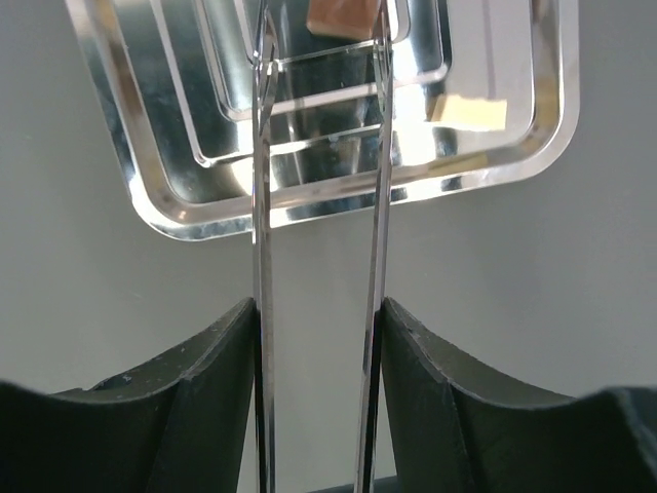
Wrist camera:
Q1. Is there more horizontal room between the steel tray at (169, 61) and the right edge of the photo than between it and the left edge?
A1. yes

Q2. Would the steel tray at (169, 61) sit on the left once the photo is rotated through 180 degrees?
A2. no

